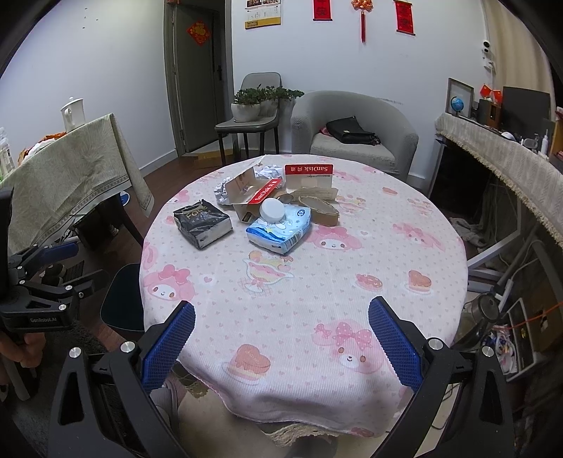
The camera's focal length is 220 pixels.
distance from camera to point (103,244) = 41.3 inches
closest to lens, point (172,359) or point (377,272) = point (172,359)
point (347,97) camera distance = 49.5 inches
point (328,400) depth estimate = 5.0 inches
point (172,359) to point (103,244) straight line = 57.6 inches
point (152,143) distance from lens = 72.2 inches
